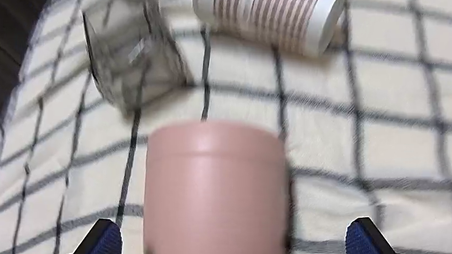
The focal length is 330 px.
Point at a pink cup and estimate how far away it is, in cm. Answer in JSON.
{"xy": [215, 195], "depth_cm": 13.7}
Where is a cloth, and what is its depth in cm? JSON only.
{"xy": [440, 121], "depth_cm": 18.8}
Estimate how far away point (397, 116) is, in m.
0.198
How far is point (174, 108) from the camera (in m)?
0.244
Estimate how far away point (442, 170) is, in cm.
17.4
